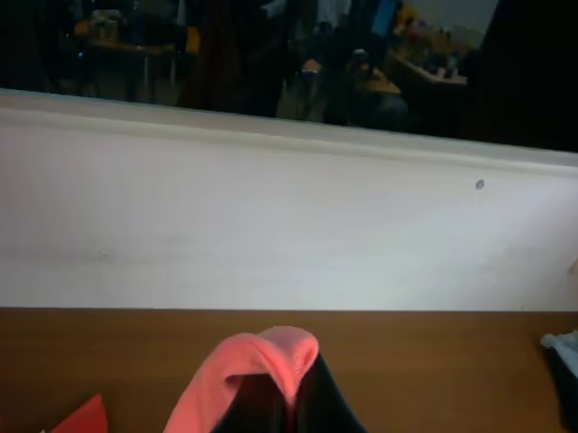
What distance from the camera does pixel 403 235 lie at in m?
0.75

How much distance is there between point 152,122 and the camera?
1.853 ft

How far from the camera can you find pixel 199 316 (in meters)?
0.77

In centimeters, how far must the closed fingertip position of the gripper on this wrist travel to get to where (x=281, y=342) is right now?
0.9

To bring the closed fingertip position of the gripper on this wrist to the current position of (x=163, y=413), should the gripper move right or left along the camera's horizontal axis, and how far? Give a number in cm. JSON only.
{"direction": "left", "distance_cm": 19.4}

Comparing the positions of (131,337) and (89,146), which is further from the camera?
(131,337)

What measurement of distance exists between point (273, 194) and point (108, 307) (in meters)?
0.39

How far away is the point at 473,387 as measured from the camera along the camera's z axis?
2.409ft

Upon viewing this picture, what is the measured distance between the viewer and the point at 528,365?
804mm

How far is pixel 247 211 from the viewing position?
668 mm

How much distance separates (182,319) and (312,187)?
0.36 metres

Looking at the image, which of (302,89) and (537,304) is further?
(537,304)

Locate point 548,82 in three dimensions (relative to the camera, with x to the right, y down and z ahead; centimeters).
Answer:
(47.4, -24.5, 70.1)

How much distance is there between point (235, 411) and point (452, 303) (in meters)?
0.93

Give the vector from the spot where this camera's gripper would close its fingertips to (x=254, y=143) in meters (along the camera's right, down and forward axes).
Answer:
(-0.053, -0.146, 0.506)

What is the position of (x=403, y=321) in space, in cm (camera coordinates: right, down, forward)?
(25.1, 23.0, 84.7)

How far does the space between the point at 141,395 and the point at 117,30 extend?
566 millimetres

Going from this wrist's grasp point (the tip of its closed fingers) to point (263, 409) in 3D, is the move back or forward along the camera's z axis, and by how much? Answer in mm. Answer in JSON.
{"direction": "back", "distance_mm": 34}

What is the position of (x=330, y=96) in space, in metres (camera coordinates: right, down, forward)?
(0.073, -0.209, 0.682)

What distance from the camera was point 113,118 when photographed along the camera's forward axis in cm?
55.5

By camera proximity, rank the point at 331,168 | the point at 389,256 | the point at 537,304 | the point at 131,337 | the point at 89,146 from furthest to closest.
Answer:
the point at 537,304, the point at 389,256, the point at 131,337, the point at 331,168, the point at 89,146

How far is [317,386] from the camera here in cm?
6.7

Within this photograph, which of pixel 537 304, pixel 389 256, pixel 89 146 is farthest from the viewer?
pixel 537 304

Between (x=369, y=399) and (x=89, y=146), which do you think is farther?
(x=369, y=399)

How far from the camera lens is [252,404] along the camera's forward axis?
0.204 ft

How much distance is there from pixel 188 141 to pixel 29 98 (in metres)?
0.22

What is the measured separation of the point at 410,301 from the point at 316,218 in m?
0.33
